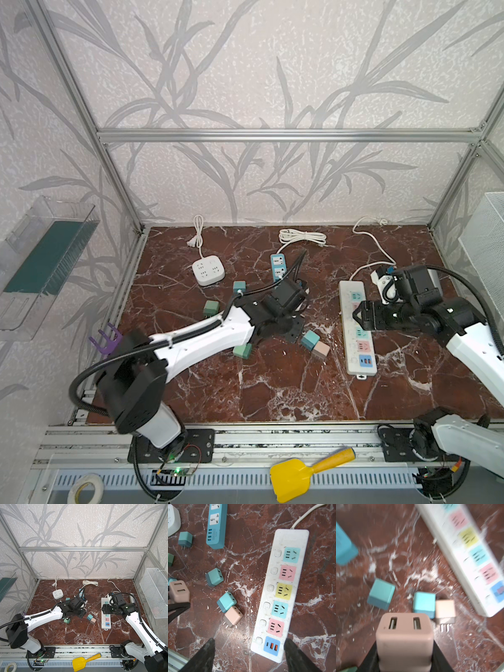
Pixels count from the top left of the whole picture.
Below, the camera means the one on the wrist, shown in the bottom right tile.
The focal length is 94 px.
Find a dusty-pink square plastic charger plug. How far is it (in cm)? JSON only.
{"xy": [404, 639], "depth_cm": 6.0}
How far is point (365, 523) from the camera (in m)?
0.21
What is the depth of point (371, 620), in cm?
19.6
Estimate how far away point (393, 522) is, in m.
0.22
